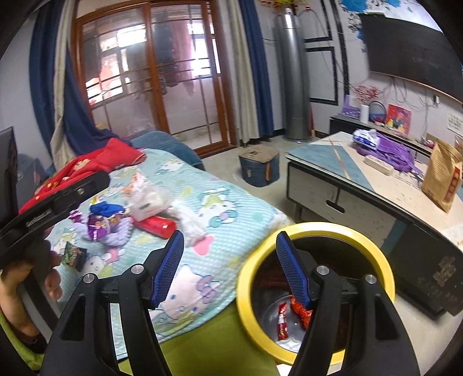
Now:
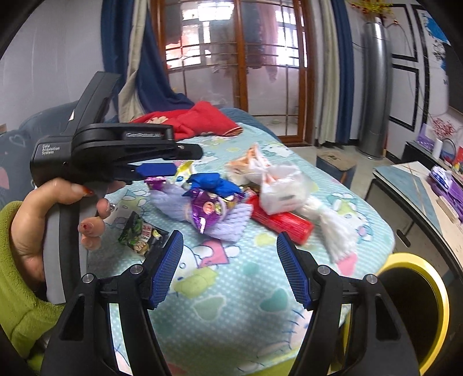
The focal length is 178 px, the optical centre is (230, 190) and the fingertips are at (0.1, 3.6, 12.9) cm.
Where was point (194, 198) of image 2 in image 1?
[88, 221]
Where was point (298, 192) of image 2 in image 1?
[153, 200]
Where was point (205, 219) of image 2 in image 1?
[96, 233]
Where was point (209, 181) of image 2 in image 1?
[95, 208]
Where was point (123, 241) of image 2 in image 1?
[64, 262]
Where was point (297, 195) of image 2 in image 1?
[152, 202]
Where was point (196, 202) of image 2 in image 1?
[90, 223]
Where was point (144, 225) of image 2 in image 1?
[73, 248]
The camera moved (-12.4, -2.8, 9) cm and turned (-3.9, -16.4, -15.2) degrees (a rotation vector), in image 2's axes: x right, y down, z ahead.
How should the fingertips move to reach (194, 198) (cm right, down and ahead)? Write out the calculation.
Match in image 1: (88, 221)
Lens distortion: too large to triangulate
Depth by eye ≈ 18.6 cm
Right of the camera = (x - centre x) · depth / focal length = (194 - 230) · 18.6 / 178 = -3.8 cm
Down from the camera = (y - centre y) · depth / focal length = (198 - 190) · 18.6 / 178 = 0.8 cm
Offset = (right, down, depth) - fingertips = (-3.8, 0.8, 18.6) - (0.1, 3.6, 12.9) = (-3.9, -2.8, 5.7) cm
Between the fingers? no
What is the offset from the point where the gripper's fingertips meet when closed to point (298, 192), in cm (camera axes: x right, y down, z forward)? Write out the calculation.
Match in image 1: (153, 200)
Lens distortion: too large to triangulate
Depth by eye ≈ 20.2 cm
Right of the camera ≈ 8.2 cm
Down from the camera ≈ 0.3 cm
Offset = (right, down, depth) - fingertips = (8.2, 0.3, 20.2) - (0.1, 3.6, 12.9) = (8.1, -3.3, 7.3) cm
Between the fingers? no
